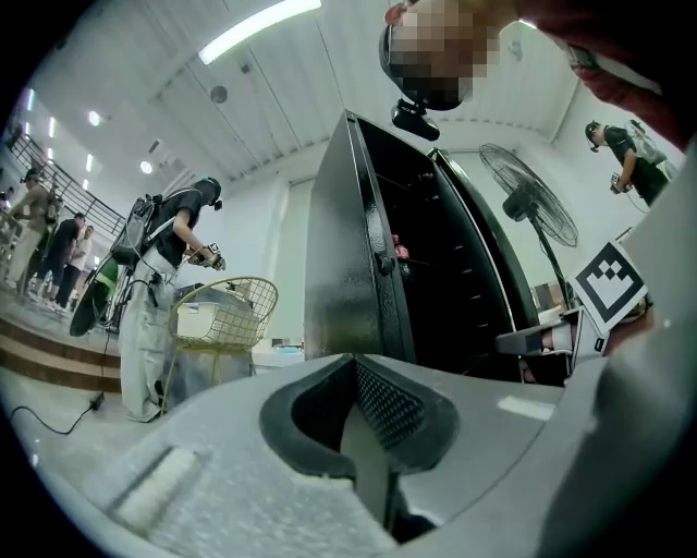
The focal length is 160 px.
Is the gap between the camera and the point at (x=423, y=142) smaller than 3.7 feet? Yes or no?
No.
In the actual world, the point at (x=240, y=243) is how far from the point at (x=209, y=223)? No need to be exact.
Around 4 feet.
What's the spatial distance between the point at (x=295, y=325) and the point at (x=423, y=142)? No need to be exact.
It comes to 8 feet.
Is the point at (x=209, y=223) nearer than 15 feet to the camera or not? Yes or no?
Yes.
Camera-to-point at (x=240, y=243) range? No need to be exact.
Maybe 5 feet.
i need the depth for the point at (x=276, y=142)
No need to be exact.
Approximately 6 feet.
